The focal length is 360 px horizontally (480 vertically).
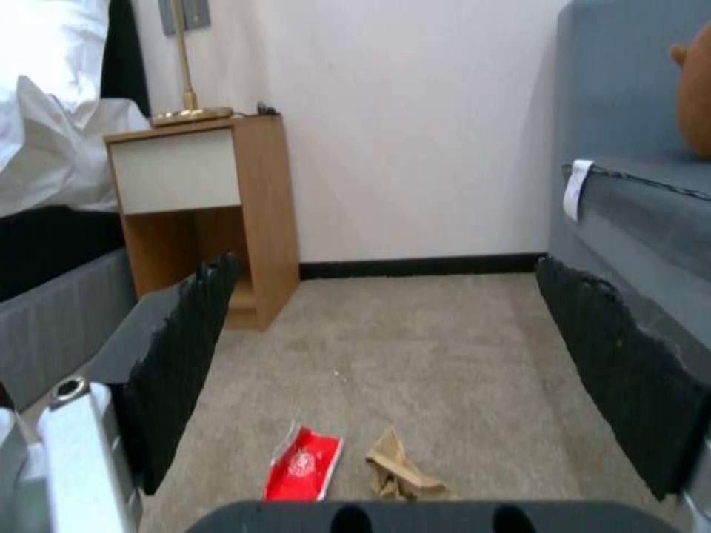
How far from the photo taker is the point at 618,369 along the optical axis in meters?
0.087

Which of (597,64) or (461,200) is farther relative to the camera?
(461,200)

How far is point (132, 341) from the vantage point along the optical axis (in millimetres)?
81

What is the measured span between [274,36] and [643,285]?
3.579 feet

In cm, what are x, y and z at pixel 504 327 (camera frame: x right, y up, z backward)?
(37.3, -11.5, -89.8)

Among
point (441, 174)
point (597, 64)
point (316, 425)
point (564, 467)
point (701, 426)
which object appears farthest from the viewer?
point (441, 174)

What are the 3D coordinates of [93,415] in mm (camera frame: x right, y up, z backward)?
(-47, -20, -64)

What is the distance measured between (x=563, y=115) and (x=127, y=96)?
136.6 centimetres

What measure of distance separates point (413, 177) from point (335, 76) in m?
0.345

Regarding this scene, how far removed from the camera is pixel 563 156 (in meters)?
0.940

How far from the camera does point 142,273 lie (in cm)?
106.4

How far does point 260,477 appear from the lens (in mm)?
597

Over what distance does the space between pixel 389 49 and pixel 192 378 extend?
112.7 cm

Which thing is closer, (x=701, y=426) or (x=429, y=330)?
(x=701, y=426)

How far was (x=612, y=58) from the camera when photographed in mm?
843

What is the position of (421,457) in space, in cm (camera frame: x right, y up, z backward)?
(11.0, -23.9, -59.8)

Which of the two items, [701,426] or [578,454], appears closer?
[701,426]

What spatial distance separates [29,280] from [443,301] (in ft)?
3.452

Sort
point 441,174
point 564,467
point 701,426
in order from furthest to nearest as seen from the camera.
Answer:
1. point 441,174
2. point 564,467
3. point 701,426

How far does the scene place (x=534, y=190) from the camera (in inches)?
42.85

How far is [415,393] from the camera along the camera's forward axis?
0.732m

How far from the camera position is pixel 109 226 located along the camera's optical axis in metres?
1.076

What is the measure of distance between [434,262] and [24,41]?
126.9 cm
